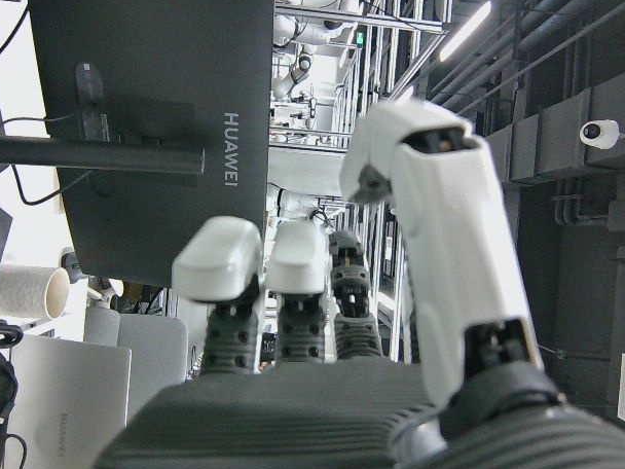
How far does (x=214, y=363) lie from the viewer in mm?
159

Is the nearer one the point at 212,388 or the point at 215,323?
the point at 212,388

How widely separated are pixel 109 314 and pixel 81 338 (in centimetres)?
59.0

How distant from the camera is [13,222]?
0.778 meters

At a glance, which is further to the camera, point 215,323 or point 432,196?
point 215,323

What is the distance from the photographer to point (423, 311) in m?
0.096

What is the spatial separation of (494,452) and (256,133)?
0.615m

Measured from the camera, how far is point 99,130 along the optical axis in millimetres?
673

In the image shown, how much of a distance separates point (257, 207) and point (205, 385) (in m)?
0.613

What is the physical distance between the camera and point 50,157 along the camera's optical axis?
590 millimetres

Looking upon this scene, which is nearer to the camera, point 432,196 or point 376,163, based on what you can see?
point 432,196

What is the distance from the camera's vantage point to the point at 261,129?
647 millimetres

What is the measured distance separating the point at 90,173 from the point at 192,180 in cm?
15.5

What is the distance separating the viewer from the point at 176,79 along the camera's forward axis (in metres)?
0.626

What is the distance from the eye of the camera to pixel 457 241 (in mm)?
92

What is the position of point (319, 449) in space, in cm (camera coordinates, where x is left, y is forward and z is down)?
(-0.1, 8.3, 3.8)

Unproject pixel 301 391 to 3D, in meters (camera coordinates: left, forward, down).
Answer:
(0.002, 0.101, 0.033)

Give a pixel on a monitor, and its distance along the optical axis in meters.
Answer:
(149, 120), 0.656 meters
